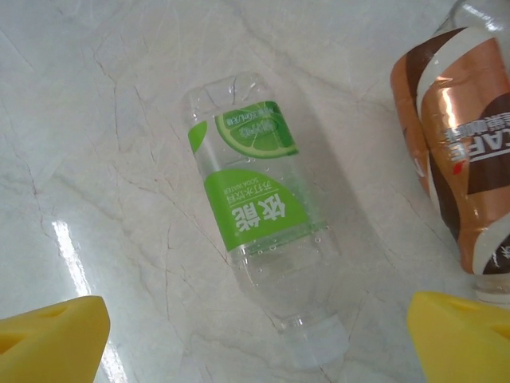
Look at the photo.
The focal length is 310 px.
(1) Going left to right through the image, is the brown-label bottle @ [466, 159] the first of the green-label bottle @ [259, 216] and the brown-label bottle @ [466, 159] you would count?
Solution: No
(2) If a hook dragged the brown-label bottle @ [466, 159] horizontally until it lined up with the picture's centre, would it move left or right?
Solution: Left
